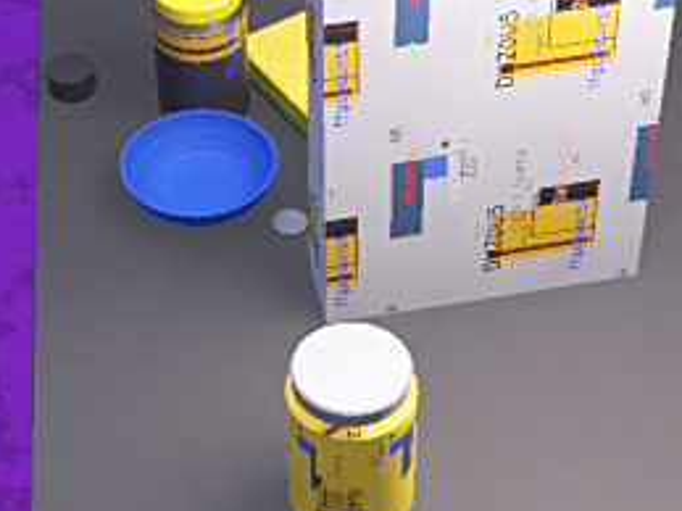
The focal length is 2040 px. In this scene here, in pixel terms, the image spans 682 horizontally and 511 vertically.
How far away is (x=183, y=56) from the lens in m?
1.41

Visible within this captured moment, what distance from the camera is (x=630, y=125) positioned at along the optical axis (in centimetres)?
126.7

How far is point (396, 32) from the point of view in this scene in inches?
46.21

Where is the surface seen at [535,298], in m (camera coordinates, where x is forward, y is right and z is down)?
(1.352, 0.128, 0.028)

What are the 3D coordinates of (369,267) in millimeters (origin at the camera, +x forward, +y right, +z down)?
(1306, 18, 8)

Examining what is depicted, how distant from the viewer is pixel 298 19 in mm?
1515

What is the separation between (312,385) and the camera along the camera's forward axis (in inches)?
44.93

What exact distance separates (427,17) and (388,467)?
10.17 inches

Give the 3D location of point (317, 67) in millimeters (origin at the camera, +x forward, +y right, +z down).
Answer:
(1205, -14, -111)

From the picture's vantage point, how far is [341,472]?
3.809 feet

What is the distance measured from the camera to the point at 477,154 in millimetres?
1256

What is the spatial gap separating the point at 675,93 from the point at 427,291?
0.936 feet

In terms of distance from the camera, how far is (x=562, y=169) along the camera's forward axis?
4.205ft

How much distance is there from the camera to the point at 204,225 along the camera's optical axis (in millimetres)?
1377
